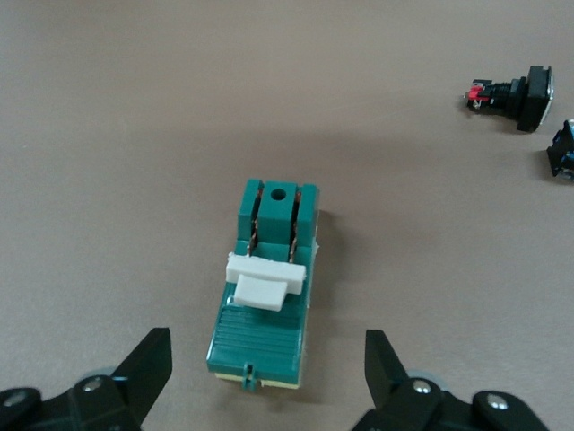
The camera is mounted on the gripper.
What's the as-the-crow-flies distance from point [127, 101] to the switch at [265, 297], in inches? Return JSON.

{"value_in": 11.0}

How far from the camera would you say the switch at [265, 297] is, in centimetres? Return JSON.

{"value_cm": 15.9}

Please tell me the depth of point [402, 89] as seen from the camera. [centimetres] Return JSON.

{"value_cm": 34.1}

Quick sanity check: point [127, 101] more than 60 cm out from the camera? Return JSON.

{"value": false}

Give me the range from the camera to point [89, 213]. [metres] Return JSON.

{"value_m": 0.253}

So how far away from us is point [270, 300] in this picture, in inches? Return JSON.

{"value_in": 6.2}

